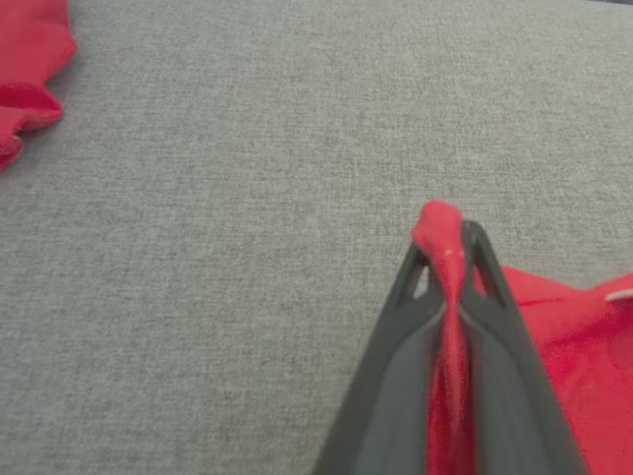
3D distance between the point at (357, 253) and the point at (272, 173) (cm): 4.2
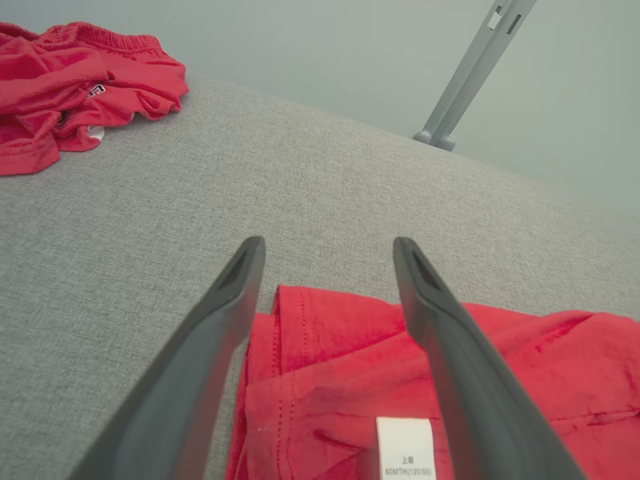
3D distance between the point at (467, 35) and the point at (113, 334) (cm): 69.1
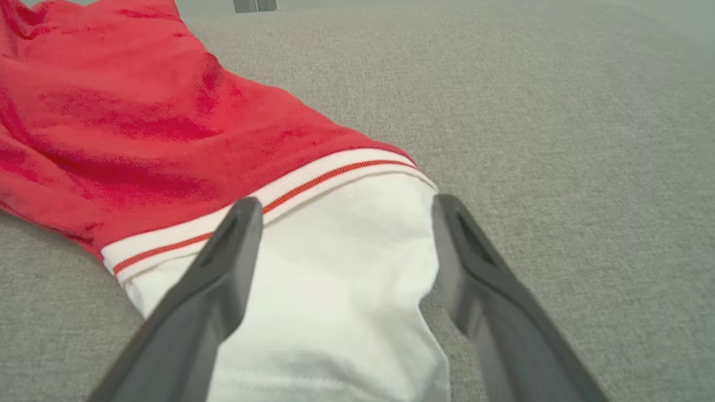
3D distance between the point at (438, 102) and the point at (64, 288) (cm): 22.7
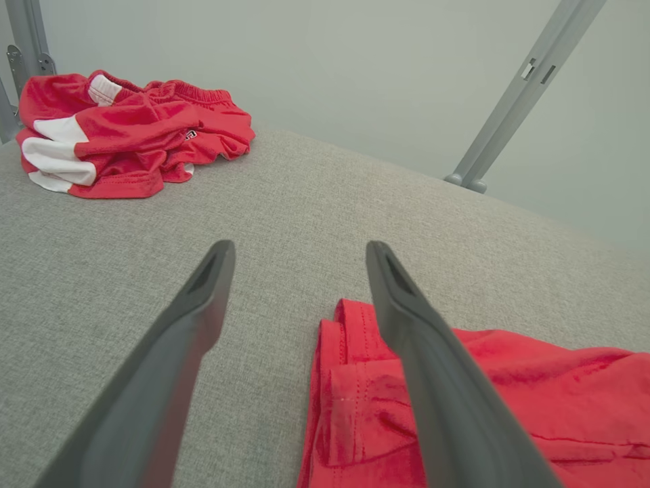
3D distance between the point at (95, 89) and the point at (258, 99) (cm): 44.4
